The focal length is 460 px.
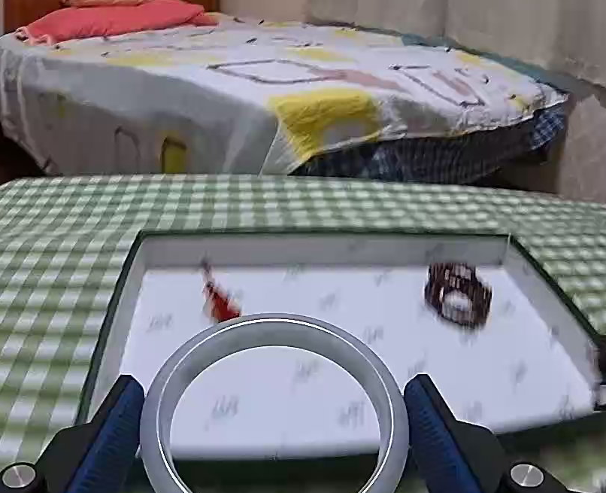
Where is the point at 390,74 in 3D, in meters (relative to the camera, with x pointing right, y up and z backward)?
(0.208, 0.401, -1.022)

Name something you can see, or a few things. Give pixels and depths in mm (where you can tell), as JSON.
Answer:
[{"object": "green tray", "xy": [539, 436], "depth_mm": 222}, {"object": "pale bangle", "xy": [274, 434]}]

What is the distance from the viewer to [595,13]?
4.242 feet

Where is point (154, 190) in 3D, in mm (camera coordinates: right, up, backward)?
(-185, 71, -557)

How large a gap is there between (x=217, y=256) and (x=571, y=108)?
172.3 centimetres

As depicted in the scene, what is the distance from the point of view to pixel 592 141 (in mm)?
1538

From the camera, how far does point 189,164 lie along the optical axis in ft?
2.491

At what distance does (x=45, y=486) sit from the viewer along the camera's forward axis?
6.5 cm

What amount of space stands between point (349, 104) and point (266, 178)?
0.682 feet

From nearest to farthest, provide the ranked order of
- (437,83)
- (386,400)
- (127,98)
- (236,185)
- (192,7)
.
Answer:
(386,400) → (236,185) → (127,98) → (437,83) → (192,7)

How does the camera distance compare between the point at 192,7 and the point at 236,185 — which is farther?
the point at 192,7

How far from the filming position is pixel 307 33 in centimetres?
177.2

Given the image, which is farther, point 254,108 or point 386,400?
point 254,108

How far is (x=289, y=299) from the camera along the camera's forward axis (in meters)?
0.354

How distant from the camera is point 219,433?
24.0cm

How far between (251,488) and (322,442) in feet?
0.162

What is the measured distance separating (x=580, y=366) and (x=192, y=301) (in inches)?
11.84

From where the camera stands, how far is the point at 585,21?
4.393 ft
